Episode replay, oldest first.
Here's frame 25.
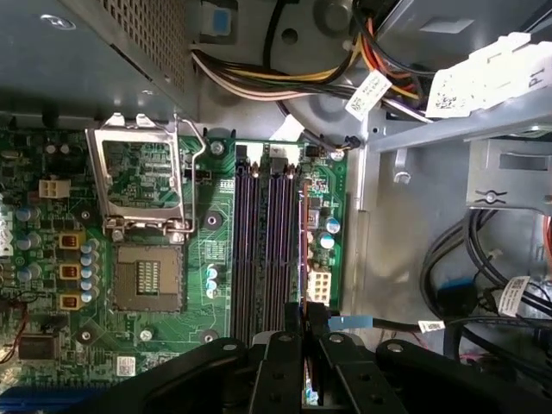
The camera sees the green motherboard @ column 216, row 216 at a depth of 205 millimeters.
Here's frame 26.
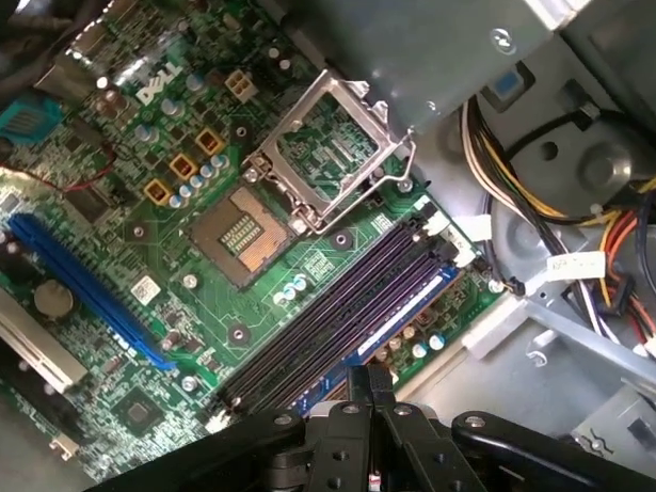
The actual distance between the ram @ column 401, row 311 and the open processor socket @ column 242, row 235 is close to 90 millimeters.
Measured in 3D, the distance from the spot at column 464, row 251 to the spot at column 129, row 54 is 193 millimeters.
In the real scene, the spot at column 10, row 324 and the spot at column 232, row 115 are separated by 154 millimeters, point to point.
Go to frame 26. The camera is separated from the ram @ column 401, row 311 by 204 millimeters.
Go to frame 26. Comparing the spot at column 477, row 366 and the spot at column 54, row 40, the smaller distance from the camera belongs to the spot at column 54, row 40.
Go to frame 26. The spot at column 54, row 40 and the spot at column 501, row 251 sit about 226 millimeters from each other.
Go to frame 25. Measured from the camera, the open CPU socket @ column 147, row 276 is 206 millimeters away.
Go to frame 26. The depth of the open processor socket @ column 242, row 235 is 221 millimeters.
